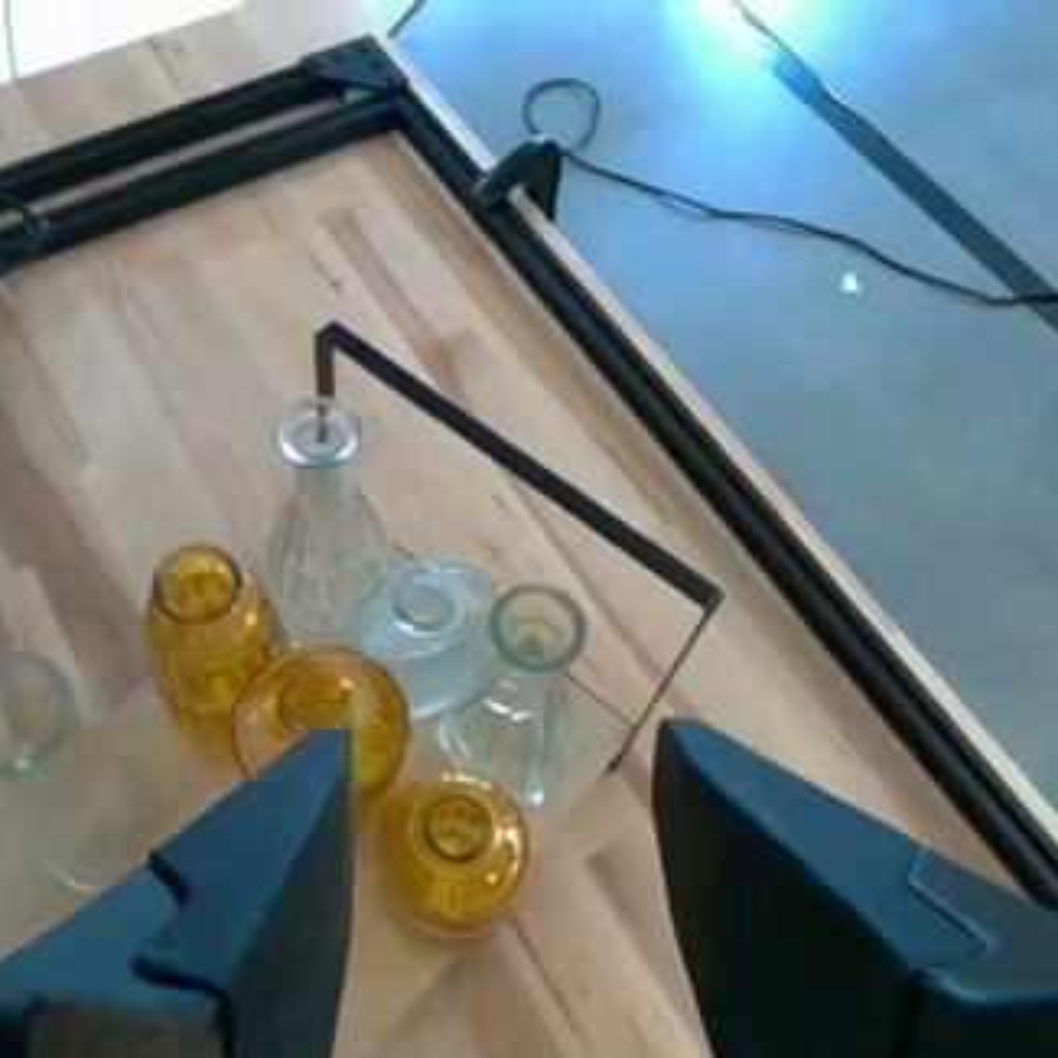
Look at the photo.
To place the yellow vase at (457,831) at the amber vase at (209,623), which direction across the image would it travel, left or right?
left
Based on the photo, is the yellow vase at (457,831) too wide to grip with fingers that open to 2.4 centimeters?
yes
Is the amber vase at (209,623) too wide for the jaws at an opening of 4 centimeters?
yes
To place the yellow vase at (457,831) at the amber vase at (209,623), would a person move it down or up in the picture?
up
